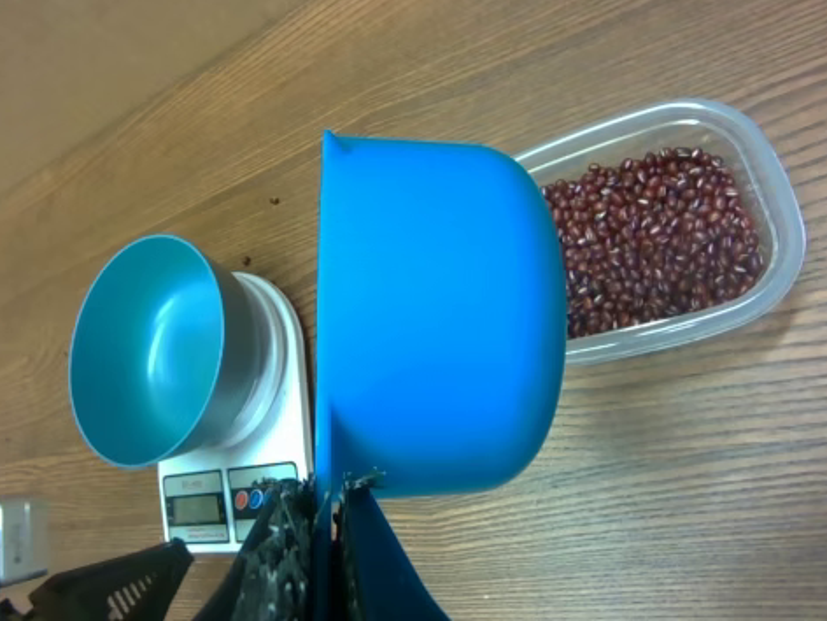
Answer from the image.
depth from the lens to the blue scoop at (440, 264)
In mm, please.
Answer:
~95 mm
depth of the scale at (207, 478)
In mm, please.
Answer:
~450 mm
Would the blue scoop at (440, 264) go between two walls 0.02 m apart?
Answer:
no
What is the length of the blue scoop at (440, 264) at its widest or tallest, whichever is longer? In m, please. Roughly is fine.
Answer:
~0.06 m
